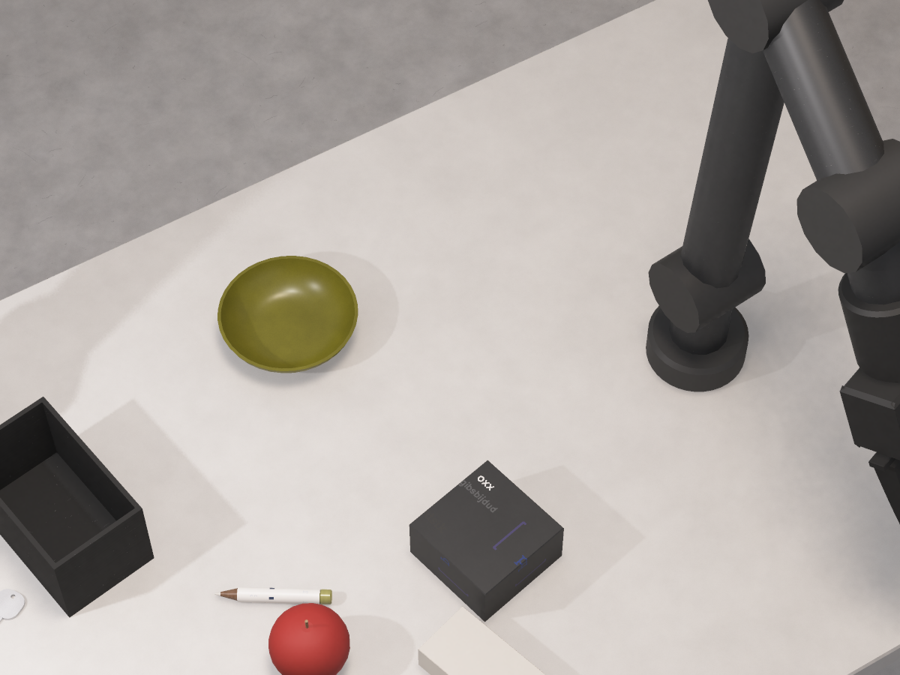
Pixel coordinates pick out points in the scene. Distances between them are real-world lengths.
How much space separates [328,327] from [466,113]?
0.282 metres

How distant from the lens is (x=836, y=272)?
2034mm

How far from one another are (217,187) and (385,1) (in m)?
0.423

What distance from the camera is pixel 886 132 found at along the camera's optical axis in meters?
3.195

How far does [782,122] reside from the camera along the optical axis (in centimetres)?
213.4

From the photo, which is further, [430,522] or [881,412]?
[430,522]

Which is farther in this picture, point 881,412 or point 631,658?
point 631,658

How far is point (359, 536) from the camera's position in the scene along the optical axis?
6.174 feet

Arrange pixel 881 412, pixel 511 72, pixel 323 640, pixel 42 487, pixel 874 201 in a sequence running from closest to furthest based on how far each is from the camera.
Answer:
1. pixel 874 201
2. pixel 881 412
3. pixel 323 640
4. pixel 42 487
5. pixel 511 72

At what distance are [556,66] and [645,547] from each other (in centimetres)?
53.8

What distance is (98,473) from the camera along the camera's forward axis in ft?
6.034

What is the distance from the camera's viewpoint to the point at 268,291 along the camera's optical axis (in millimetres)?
2014

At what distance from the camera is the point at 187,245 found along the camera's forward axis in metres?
2.055

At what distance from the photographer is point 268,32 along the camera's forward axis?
3307 millimetres

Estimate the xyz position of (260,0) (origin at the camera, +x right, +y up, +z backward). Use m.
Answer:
(-0.285, 0.508, -3.344)

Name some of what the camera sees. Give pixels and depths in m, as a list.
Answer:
- bowl [287, 313]: 2.006 m
- marker [278, 595]: 1.838 m

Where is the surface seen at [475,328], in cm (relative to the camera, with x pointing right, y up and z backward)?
(2.3, 0.8, -200.1)

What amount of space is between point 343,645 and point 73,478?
0.990 feet
